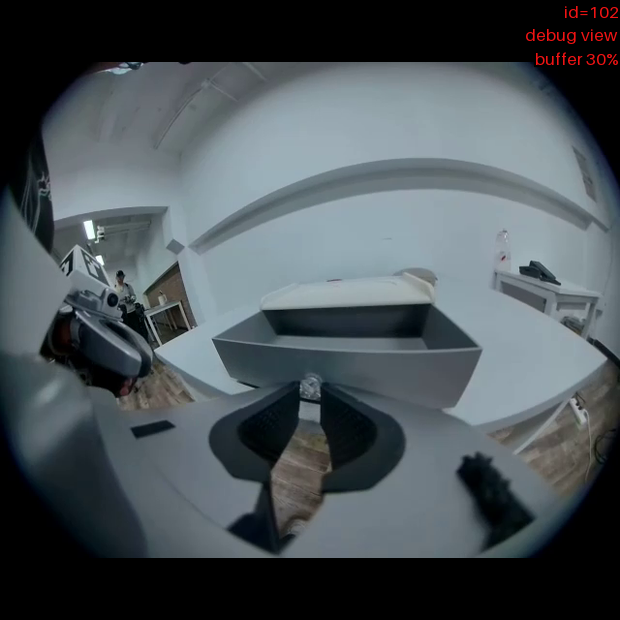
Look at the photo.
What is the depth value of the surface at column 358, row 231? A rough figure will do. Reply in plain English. The surface at column 358, row 231 appears at a camera distance of 92 centimetres.
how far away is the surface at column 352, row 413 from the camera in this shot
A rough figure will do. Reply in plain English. From the viewpoint of this photo, the surface at column 352, row 413 is 6 centimetres away.
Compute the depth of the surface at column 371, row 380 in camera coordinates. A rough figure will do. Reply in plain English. From where the picture was taken, the surface at column 371, row 380 is about 10 centimetres away.
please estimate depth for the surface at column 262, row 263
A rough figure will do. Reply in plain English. The distance from the camera to the surface at column 262, row 263 is 133 centimetres.
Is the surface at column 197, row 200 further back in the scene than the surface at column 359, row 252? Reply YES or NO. YES
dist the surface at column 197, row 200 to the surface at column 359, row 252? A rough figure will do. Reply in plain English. A string stretched from the surface at column 197, row 200 to the surface at column 359, row 252 would measure 204 centimetres.
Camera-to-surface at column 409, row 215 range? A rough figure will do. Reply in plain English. The depth of the surface at column 409, row 215 is 75 centimetres.
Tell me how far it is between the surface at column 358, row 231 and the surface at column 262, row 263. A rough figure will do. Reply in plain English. A string stretched from the surface at column 358, row 231 to the surface at column 262, row 263 would measure 91 centimetres.
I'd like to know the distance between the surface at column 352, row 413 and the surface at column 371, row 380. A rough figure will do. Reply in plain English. The Euclidean distance from the surface at column 352, row 413 to the surface at column 371, row 380 measures 5 centimetres.
